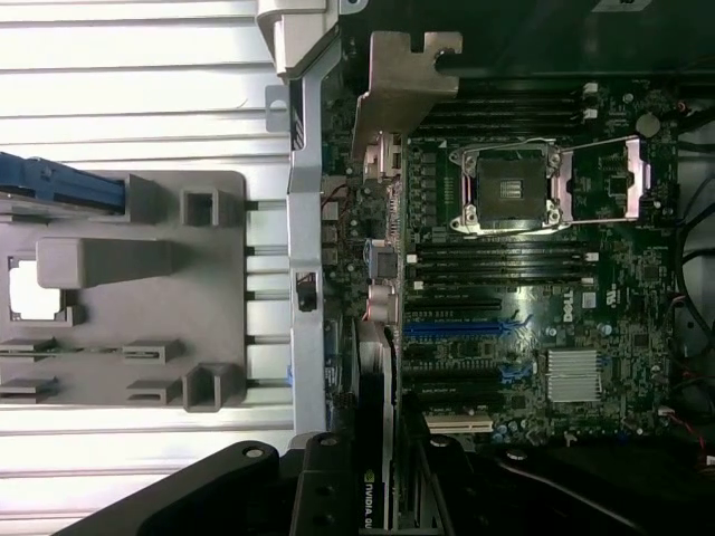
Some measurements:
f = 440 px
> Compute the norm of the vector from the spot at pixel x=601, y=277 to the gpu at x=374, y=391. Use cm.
31.4 cm
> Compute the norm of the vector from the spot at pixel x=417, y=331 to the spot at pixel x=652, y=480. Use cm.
20.1 cm
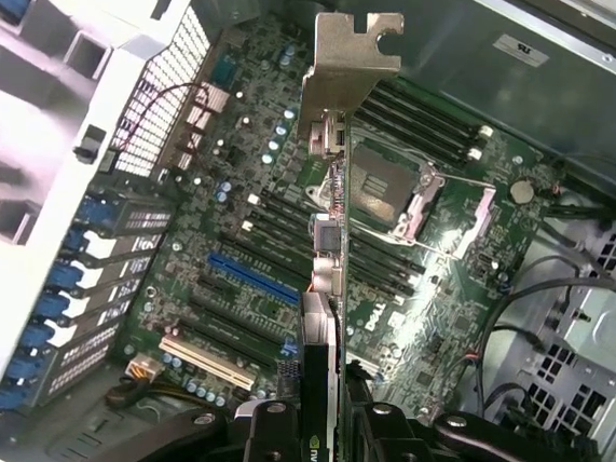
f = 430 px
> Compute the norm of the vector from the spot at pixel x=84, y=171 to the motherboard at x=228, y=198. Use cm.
15.6 cm
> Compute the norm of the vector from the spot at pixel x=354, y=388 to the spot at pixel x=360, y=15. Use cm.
26.5 cm
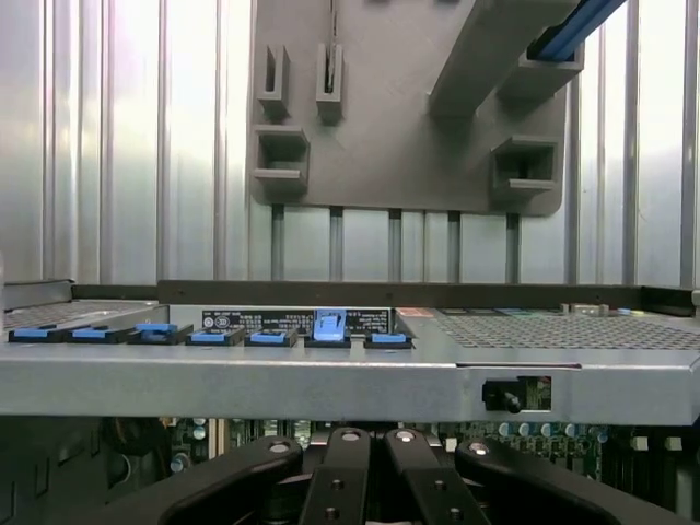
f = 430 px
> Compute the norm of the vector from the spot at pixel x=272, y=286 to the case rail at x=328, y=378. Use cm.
16.2 cm
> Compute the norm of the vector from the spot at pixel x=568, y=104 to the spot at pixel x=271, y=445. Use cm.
29.6 cm
